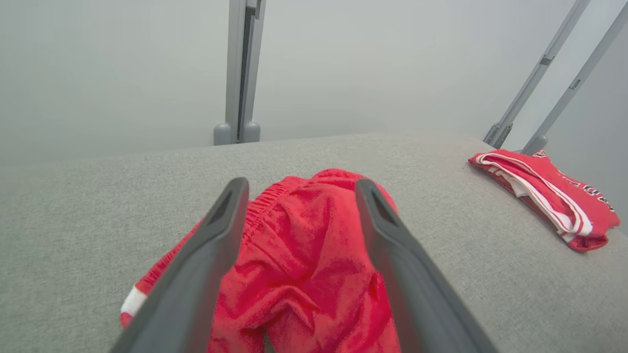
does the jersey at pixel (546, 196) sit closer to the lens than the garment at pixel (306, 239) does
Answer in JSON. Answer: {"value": false}
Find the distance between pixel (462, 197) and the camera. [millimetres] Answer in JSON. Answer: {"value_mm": 365}
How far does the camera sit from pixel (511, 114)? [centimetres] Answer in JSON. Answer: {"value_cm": 107.3}
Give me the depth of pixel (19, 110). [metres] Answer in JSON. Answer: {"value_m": 0.451}
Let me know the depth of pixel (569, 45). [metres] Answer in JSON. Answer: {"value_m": 0.902}
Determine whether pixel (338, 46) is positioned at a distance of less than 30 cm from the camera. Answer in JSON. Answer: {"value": false}
